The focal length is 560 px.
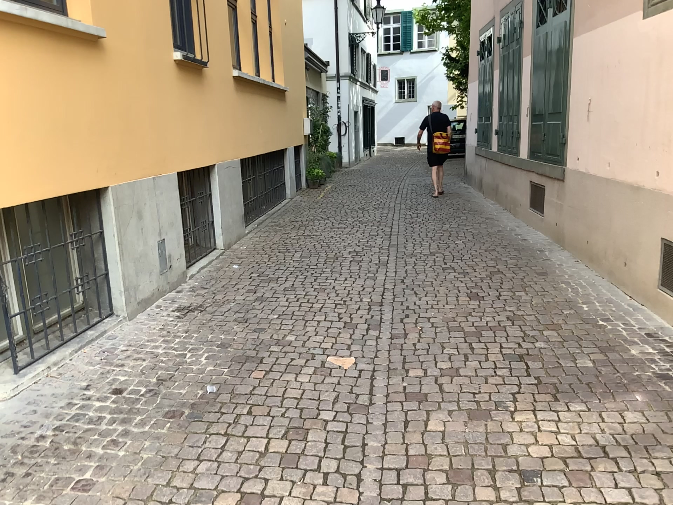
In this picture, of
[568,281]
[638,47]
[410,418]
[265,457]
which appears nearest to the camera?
[265,457]

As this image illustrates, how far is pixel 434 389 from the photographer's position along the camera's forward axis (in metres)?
3.18

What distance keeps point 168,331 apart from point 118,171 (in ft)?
4.11

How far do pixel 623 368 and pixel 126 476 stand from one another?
8.96ft

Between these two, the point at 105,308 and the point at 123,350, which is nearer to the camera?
the point at 123,350

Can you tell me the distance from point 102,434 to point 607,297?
375cm

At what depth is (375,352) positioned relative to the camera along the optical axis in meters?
3.71

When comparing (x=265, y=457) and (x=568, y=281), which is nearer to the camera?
(x=265, y=457)

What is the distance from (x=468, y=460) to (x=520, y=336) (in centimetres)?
151

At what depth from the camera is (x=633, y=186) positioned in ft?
14.0

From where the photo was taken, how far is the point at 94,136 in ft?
12.6

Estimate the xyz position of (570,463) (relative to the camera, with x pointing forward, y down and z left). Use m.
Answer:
(2.42, 0.91, -1.04)

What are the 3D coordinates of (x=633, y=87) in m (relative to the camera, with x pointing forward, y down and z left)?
(4.18, -1.24, -2.26)

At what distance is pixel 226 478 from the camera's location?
242cm

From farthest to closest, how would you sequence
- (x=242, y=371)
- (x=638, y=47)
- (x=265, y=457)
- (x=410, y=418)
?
(x=638, y=47)
(x=242, y=371)
(x=410, y=418)
(x=265, y=457)

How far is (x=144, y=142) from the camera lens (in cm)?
454

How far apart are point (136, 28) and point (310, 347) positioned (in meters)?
2.82

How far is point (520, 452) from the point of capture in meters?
2.52

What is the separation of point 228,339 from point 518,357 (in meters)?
1.94

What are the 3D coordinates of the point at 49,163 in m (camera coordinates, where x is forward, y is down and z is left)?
(3.40, -0.54, 1.71)

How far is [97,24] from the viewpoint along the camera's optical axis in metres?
3.85

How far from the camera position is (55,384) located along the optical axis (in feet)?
10.7
